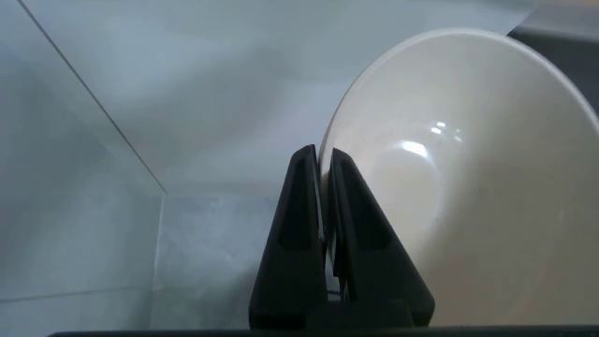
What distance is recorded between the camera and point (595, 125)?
0.140 metres

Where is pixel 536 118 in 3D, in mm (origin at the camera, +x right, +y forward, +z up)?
(125, 158, 28)

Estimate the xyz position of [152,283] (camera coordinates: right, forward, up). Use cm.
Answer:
(-36.0, 74.6, -27.5)

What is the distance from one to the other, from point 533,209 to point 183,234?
0.779 metres

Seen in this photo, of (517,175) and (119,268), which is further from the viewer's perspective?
(119,268)

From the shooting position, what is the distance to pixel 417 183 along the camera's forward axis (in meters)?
0.183

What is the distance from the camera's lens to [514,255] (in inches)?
6.74

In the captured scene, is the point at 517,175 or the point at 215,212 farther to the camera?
the point at 215,212

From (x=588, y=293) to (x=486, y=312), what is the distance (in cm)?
4.5

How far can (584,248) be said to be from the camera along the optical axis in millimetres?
148

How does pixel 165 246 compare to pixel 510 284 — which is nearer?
pixel 510 284

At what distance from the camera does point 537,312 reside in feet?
0.502

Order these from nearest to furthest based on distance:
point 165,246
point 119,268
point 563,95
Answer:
point 563,95 < point 119,268 < point 165,246

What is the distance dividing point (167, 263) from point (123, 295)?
0.204 m

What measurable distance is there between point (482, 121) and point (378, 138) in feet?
0.201

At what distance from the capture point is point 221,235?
822 millimetres

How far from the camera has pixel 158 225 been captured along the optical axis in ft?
2.566

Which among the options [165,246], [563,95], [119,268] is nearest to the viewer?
[563,95]

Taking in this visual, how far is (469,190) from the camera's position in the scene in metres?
0.186

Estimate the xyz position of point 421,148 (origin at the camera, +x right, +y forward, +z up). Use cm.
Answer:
(7.3, 18.1, 1.4)

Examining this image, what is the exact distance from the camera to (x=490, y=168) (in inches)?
7.12

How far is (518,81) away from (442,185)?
0.068 metres

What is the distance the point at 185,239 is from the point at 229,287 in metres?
0.172
